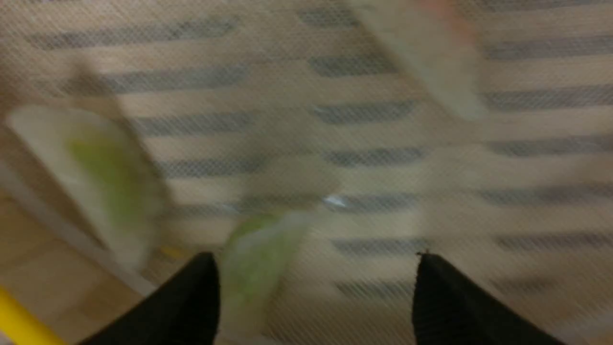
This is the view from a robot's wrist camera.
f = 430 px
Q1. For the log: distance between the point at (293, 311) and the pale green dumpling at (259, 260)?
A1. approx. 1.9 cm

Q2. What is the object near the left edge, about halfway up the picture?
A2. It is a pale piece with a green middle that looks like a dumpling.

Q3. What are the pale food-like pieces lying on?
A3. They are lying on a mesh-textured surface with rows of dark stripes.

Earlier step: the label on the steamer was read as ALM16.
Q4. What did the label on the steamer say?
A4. ALM16

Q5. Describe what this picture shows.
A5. A blurry close view shows a few pale, dumpling-like pieces spread out on a striped, mesh-textured surface, with black gripper tips at the bottom edge.

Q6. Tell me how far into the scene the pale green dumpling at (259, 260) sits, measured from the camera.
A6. approx. 13.0 cm

